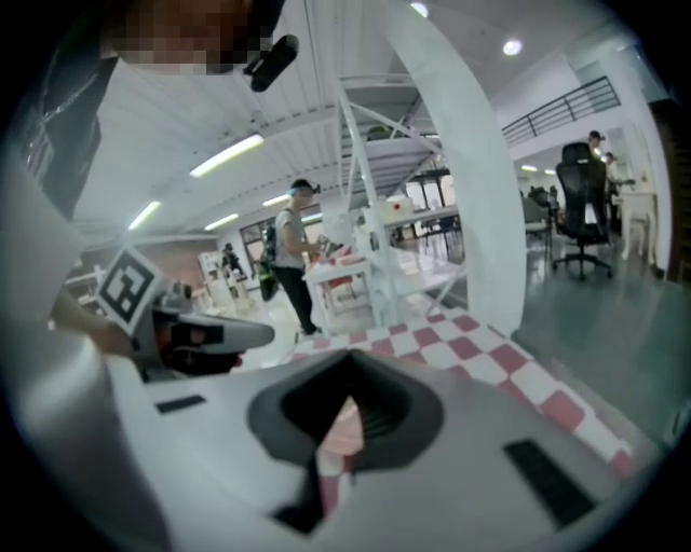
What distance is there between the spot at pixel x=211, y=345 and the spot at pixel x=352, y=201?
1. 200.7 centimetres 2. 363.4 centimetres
1
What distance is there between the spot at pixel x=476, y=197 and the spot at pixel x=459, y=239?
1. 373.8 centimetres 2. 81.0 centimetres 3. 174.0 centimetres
1
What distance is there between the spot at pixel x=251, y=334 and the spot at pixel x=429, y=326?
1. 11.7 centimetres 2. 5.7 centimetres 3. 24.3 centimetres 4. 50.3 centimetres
4
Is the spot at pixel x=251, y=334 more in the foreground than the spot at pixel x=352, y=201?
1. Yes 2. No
1
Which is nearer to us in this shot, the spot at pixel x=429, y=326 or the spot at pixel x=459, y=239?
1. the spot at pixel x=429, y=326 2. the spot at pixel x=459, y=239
1
